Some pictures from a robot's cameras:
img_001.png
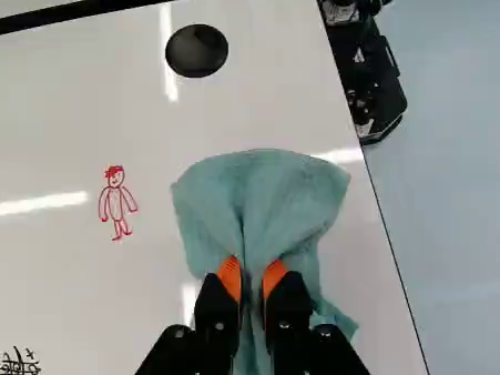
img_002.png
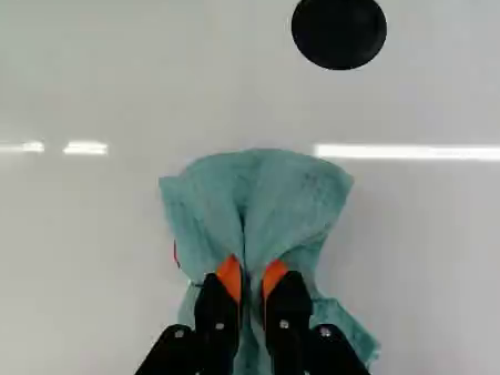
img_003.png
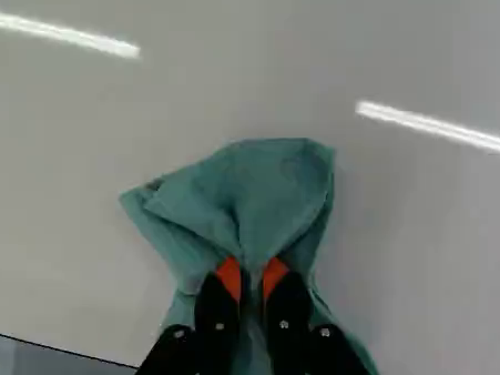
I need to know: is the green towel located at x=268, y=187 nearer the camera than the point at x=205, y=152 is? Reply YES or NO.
YES
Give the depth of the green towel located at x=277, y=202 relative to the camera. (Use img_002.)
Maybe 0.179 metres.
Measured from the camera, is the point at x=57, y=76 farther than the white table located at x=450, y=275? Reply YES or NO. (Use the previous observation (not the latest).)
YES
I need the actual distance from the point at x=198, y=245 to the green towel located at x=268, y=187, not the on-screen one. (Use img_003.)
Straight line: 0.061 metres.
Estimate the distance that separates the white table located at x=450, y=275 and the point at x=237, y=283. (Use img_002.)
Straight line: 0.194 metres.
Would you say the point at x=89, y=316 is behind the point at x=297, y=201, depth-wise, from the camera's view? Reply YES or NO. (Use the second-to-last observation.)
YES
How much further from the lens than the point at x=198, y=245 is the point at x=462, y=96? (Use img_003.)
Around 0.034 metres, I think.
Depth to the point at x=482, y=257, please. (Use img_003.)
It's roughly 0.199 metres from the lens.
